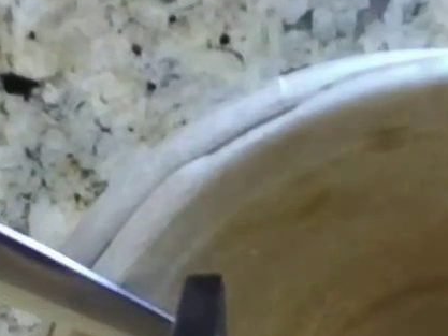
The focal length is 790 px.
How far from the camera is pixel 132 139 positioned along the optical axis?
0.771 feet

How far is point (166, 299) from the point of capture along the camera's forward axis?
18.4cm

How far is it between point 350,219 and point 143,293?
0.202 feet

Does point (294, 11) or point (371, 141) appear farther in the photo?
point (294, 11)

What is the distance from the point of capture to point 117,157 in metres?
0.236

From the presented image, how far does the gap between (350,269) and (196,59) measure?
7.4 centimetres

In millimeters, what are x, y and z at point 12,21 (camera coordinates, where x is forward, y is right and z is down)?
(232, -59, -40)

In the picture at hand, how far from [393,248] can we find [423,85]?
7.0cm

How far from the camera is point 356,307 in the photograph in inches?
8.65

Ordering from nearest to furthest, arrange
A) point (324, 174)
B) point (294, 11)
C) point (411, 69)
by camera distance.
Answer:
point (411, 69), point (324, 174), point (294, 11)

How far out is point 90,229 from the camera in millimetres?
176

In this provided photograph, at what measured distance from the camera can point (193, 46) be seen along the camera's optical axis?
229 millimetres

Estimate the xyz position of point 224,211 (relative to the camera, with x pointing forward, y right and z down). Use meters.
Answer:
(0.176, 0.000, 0.010)

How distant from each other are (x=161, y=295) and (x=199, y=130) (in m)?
0.040

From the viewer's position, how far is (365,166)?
7.13 inches

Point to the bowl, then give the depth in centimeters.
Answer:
(375, 208), 20.5 centimeters

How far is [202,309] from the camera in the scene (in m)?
0.137
